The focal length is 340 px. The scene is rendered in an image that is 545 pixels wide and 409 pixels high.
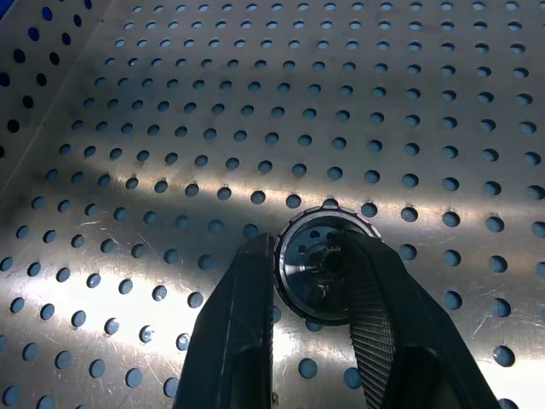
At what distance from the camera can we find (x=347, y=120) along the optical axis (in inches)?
6.56

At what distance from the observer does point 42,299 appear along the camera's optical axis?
14.7 centimetres

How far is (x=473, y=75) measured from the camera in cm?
16.7

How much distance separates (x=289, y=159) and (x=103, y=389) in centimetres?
12.3

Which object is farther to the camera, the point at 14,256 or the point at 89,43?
the point at 89,43

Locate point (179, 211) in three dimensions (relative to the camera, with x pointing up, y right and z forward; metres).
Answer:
(-0.004, -0.041, 0.157)

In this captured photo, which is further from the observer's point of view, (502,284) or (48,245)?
(48,245)

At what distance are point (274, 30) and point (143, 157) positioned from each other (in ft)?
0.356

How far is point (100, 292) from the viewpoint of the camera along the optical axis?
145 mm

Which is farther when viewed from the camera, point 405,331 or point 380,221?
point 380,221

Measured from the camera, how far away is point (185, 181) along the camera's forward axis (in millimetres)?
164

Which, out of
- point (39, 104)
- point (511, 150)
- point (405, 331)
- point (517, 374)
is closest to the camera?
point (405, 331)

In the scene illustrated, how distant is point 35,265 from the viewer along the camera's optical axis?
0.506ft

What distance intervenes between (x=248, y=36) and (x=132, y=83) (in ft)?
0.244

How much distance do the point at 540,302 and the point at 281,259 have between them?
96 millimetres

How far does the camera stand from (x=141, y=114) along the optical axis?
0.187 m

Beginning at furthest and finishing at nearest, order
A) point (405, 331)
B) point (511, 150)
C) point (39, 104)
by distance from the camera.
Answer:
1. point (39, 104)
2. point (511, 150)
3. point (405, 331)

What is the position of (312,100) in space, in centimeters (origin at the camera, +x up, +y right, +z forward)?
(5.3, 2.4, 17.4)

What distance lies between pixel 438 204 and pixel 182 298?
4.53 inches

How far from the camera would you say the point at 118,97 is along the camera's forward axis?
0.195 meters

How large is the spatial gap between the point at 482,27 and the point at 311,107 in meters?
0.108

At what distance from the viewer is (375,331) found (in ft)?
0.228

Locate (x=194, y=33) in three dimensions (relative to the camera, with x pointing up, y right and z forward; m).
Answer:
(0.106, -0.045, 0.210)
